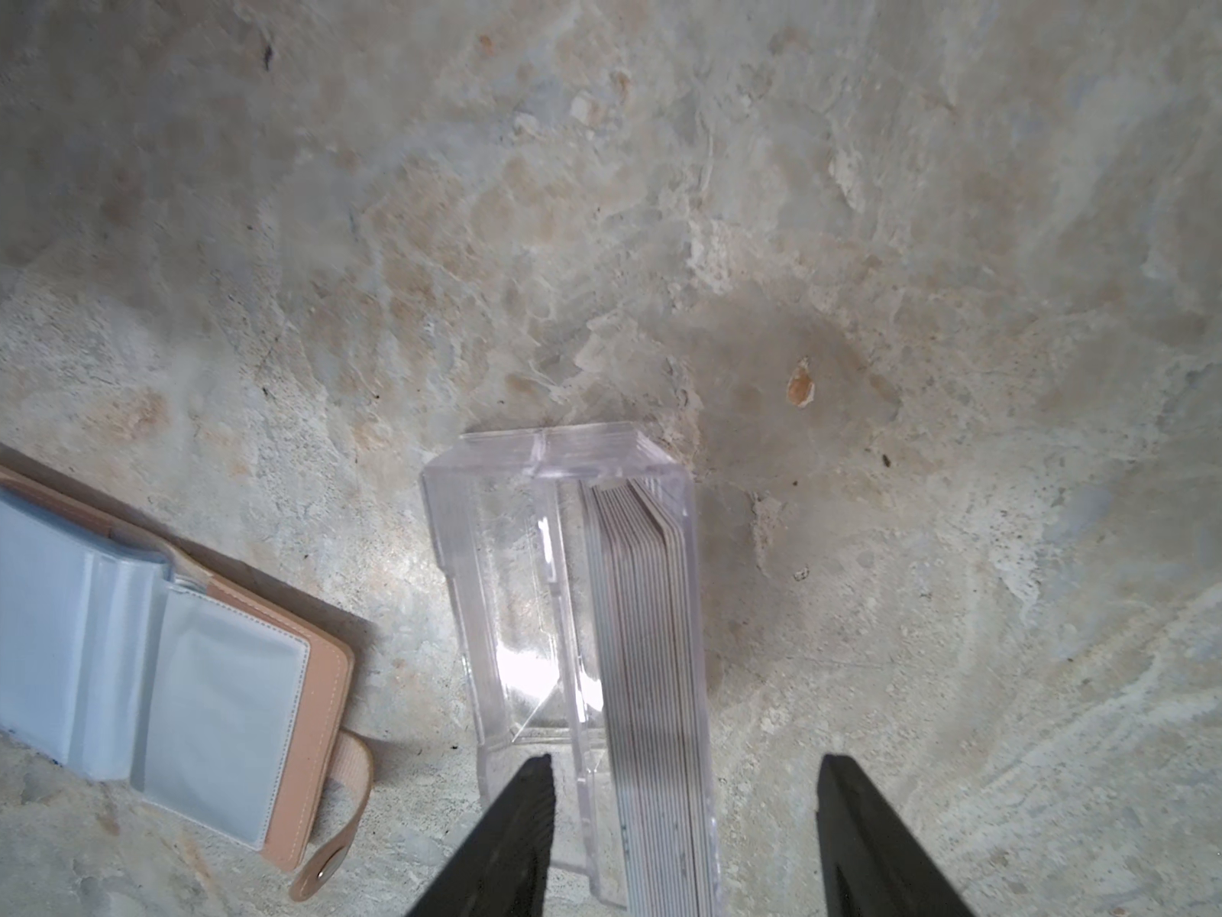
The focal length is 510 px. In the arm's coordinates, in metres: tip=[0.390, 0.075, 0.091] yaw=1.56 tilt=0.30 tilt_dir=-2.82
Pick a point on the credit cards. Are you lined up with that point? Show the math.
Credit cards: at (658, 635)
Where the gripper would land: (695, 743)
Error right in the image ≈ -0.007 m
Error up in the image ≈ 0.023 m
Image right, in the arm's axes = (cos(yaw), sin(yaw)) = (cos(1.56), sin(1.56)) = (0.011, 1.000)
Image up, in the arm's axes = (-sin(yaw), cos(yaw)) = (-1.000, 0.011)
Move = error right × image right + error up × image up = -0.007 × (0.011, 1.000) + 0.023 × (-1.000, 0.011) = (-0.023, -0.007) m
New position = tip + move = (0.390, 0.075) + (-0.023, -0.007) = (0.367, 0.068) m
Distance to move = √((-0.023)² + (-0.007)²) = 0.024 m
Lined up (within 0.02 m)? 0.024 ≥ 0.02, so no
